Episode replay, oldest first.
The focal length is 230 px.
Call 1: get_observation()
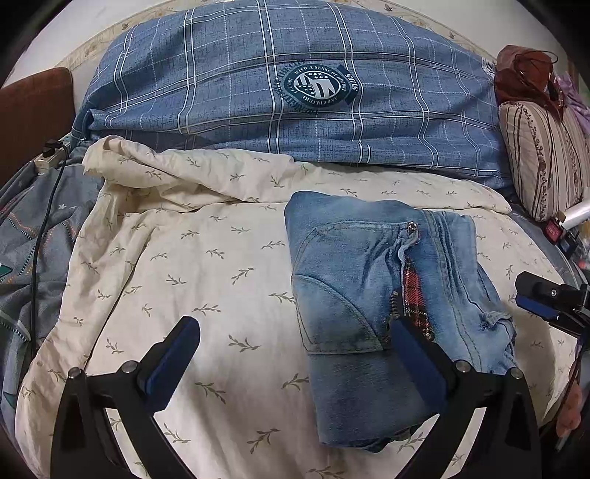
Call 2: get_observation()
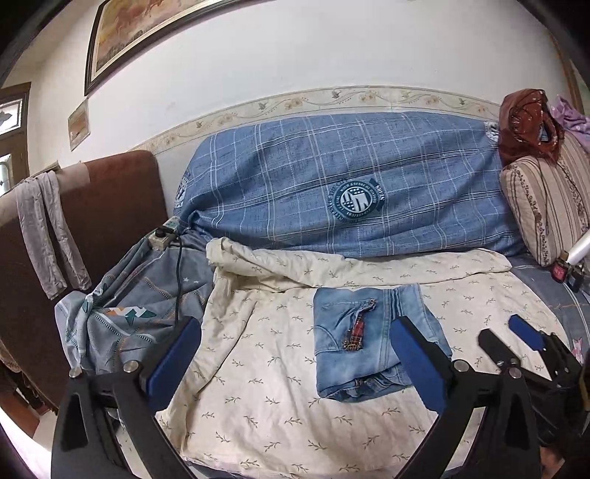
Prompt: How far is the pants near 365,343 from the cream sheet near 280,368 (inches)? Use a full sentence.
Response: In the real scene, the pants near 365,343 and the cream sheet near 280,368 are separated by 6 in, point to point.

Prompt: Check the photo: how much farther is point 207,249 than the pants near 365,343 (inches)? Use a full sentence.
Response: Along the optical axis, point 207,249 is offset behind the pants near 365,343 by 9 in.

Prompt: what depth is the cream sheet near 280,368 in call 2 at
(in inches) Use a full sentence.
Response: The cream sheet near 280,368 in call 2 lies at roughly 13 in from the camera.

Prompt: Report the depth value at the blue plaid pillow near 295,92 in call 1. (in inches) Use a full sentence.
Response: Relative to the camera, the blue plaid pillow near 295,92 in call 1 sits at a depth of 13 in.

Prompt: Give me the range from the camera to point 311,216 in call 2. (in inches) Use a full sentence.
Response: From where the picture was taken, point 311,216 in call 2 is about 23 in away.

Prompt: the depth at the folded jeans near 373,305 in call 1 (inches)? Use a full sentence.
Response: The camera's distance to the folded jeans near 373,305 in call 1 comes out to 5 in.

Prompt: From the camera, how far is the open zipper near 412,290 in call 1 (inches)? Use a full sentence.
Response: The range from the camera to the open zipper near 412,290 in call 1 is 5 in.

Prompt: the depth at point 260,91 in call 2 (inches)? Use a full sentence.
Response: The camera sees point 260,91 in call 2 at a depth of 30 in.

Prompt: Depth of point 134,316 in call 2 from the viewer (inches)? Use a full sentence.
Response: Point 134,316 in call 2 lies at roughly 14 in from the camera.

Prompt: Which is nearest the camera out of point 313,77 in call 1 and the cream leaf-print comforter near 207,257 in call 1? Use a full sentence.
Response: When point 313,77 in call 1 and the cream leaf-print comforter near 207,257 in call 1 are compared by distance to the camera, the closer is the cream leaf-print comforter near 207,257 in call 1.

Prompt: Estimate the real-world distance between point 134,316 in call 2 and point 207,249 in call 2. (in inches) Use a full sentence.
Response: The vector from point 134,316 in call 2 to point 207,249 in call 2 has a length of 9 in.

